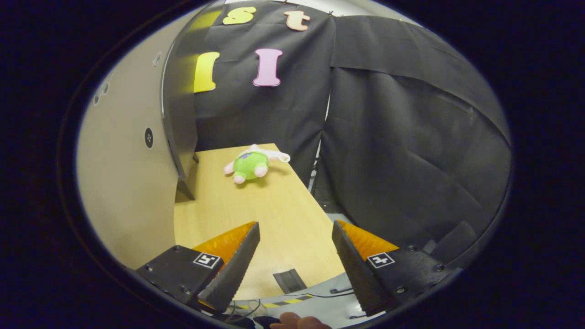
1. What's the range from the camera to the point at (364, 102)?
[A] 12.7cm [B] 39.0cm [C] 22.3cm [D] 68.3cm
D
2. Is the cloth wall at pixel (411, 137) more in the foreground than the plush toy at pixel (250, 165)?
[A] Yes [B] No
B
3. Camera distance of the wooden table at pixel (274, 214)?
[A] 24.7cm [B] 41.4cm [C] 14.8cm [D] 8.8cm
B
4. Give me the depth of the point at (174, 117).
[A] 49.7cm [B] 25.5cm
B
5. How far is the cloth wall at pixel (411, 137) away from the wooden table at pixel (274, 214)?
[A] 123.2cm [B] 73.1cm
B
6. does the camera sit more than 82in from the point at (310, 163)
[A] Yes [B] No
B
